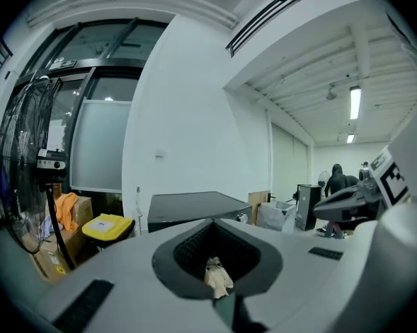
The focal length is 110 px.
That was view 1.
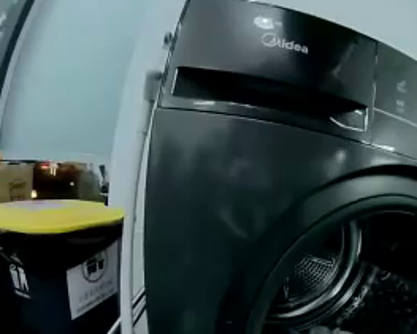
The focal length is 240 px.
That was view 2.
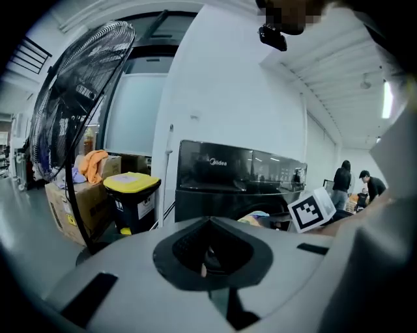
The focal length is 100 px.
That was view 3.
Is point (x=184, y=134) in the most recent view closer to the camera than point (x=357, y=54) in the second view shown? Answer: no
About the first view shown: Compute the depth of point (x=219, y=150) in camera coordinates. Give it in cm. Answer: about 141 cm
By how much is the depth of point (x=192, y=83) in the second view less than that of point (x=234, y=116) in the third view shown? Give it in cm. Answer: 78 cm
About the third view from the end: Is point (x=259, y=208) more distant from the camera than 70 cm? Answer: yes
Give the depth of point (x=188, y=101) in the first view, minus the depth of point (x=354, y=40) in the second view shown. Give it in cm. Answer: 99 cm
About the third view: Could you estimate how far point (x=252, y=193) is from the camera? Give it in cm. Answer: about 29 cm
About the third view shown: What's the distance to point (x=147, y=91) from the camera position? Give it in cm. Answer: about 106 cm
